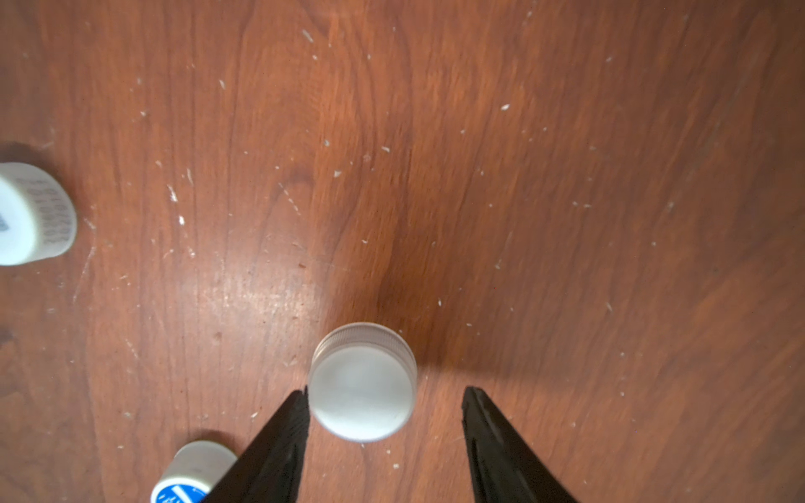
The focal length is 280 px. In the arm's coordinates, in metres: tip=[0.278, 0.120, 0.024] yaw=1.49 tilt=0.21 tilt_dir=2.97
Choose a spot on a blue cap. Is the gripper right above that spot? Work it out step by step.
Blue cap: pixel (193, 470)
Spot straight below the gripper: (390, 407)
Offset right in the image: about -0.078 m
Offset up in the image: about -0.036 m
Image right, in the arm's axes = (cos(yaw), sin(yaw)) = (cos(1.49), sin(1.49)) = (0.081, 0.997)
Image up, in the arm's axes = (-sin(yaw), cos(yaw)) = (-0.997, 0.081)
Move = offset right * image right + offset up * image up = -0.078 * (0.081, 0.997) + (-0.036) * (-0.997, 0.081) = (0.030, -0.081) m
New position = tip + move = (0.278, 0.120) + (0.030, -0.081) = (0.308, 0.039) m
Length of the move = sqrt(0.030^2 + (-0.081)^2) = 0.086 m
Lined up (within 0.02 m)? 0.086 >= 0.02, so no
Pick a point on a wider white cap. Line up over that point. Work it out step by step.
Wider white cap: pixel (362, 382)
Spot straight below the gripper: (390, 407)
Offset right in the image: about -0.009 m
Offset up in the image: about 0.010 m
Image right, in the arm's axes = (cos(yaw), sin(yaw)) = (cos(1.49), sin(1.49)) = (0.081, 0.997)
Image up, in the arm's axes = (-sin(yaw), cos(yaw)) = (-0.997, 0.081)
Move = offset right * image right + offset up * image up = -0.009 * (0.081, 0.997) + 0.010 * (-0.997, 0.081) = (-0.011, -0.008) m
New position = tip + move = (0.278, 0.120) + (-0.011, -0.008) = (0.267, 0.112) m
Length of the move = sqrt((-0.011)^2 + (-0.008)^2) = 0.014 m
Lined up to begin with (within 0.02 m)? 0.014 < 0.02, so yes
